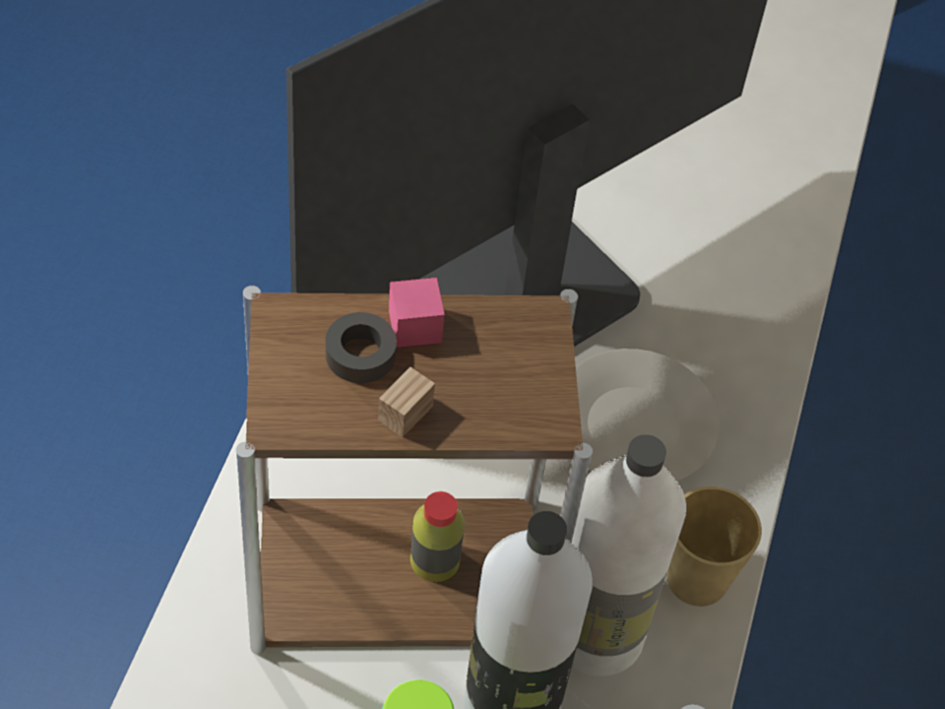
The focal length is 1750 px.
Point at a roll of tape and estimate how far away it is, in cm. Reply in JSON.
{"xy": [360, 364], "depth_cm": 136.0}
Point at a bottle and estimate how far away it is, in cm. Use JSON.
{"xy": [437, 538], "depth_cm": 157.6}
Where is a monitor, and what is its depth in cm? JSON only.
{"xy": [494, 140], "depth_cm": 159.8}
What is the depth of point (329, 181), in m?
1.47
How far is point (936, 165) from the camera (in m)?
2.97
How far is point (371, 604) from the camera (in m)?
1.62
